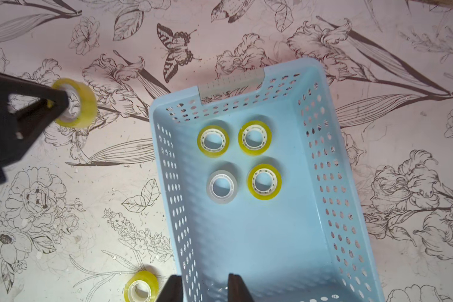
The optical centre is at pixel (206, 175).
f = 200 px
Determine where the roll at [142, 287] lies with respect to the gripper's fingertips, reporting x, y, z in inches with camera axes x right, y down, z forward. (-3.8, 4.6, 8.7)
